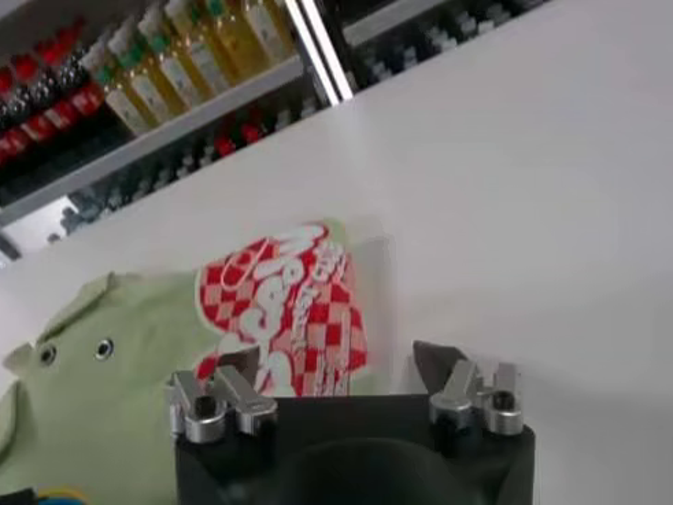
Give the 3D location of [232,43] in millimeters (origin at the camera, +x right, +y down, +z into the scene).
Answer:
(-220, -439, 955)

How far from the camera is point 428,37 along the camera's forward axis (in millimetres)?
1078

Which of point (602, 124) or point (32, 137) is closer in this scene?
point (602, 124)

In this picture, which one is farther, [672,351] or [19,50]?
[19,50]

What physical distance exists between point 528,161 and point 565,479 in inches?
8.12

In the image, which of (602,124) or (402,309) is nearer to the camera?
(402,309)

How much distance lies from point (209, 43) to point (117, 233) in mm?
604

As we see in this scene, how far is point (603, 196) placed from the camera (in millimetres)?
262

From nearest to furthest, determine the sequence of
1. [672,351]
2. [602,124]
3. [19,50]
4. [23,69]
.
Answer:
[672,351], [602,124], [23,69], [19,50]

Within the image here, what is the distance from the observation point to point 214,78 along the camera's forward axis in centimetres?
98.8

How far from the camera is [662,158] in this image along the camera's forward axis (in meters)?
0.264

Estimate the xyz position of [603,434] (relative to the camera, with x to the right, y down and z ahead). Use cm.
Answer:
(10.5, 7.2, 17.9)

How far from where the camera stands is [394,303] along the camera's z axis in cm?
27.1

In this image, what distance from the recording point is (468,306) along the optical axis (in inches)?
9.73

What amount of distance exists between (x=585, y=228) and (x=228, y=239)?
278 mm

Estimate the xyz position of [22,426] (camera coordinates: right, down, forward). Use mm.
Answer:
(-228, 126, 322)

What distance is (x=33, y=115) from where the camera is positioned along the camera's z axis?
3.292ft

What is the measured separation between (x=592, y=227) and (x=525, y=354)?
88 mm

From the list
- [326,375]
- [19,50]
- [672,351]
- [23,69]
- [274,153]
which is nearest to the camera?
[672,351]

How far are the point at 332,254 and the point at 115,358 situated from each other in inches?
7.01

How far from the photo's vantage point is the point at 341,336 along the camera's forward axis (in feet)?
0.842

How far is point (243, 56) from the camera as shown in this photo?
38.34 inches

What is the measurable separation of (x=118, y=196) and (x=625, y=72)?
47.39 inches
